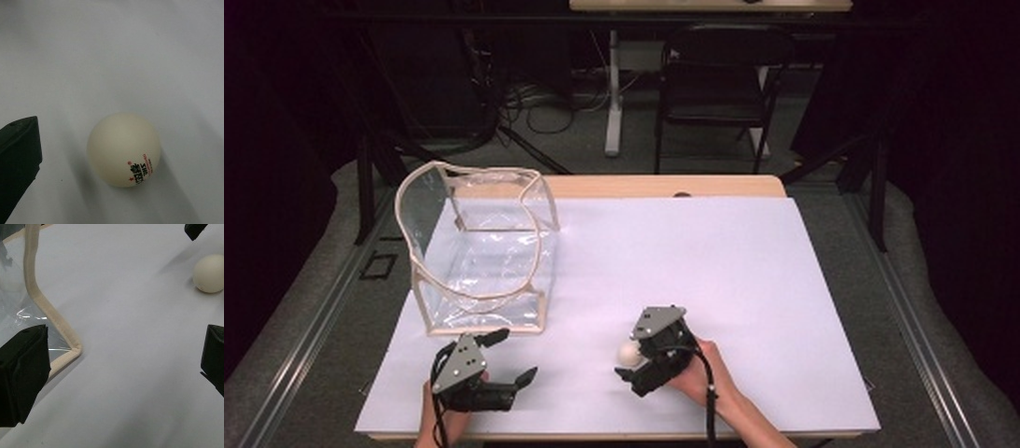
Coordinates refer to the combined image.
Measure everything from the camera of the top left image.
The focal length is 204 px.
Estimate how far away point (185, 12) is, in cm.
20.1
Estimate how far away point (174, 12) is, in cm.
20.0
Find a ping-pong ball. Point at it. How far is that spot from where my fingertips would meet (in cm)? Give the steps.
Where the fingertips would meet: pixel (134, 123), depth ≈ 11.2 cm
Ping-pong ball: pixel (123, 149), depth ≈ 9.4 cm
Forward = object depth − fingertip depth = 9.4 − 11.2 = -1.8 cm
Right of the fingertips ≈ -0.6 cm
Down from the fingertips ≈ 1.1 cm
Total distance = √(forward² + right² + down²) = √((-1.8)² + (-0.6)² + 1.1²) = 2.2 cm
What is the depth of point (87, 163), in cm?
12.6
